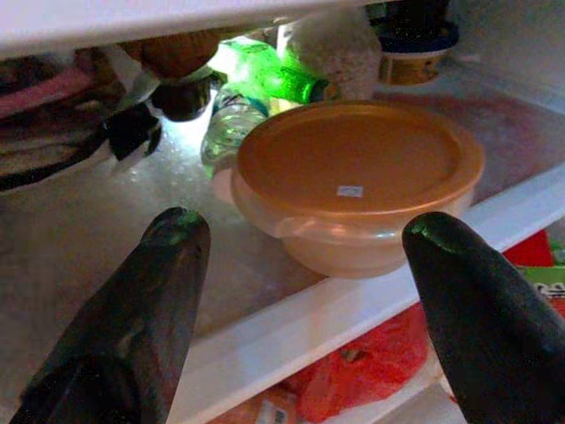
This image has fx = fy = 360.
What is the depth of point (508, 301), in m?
0.062
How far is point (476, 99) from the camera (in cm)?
35.3
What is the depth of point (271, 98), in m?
0.325
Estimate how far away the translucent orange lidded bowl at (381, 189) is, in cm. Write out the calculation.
Real size ≈ 11.9 cm
Edges: (231, 189), (473, 189)
Size in the image = 473 - 231 = 242 px
Depth = focal length * real size / size in the image = 360 * 11.9 / 242 = 17.7 cm
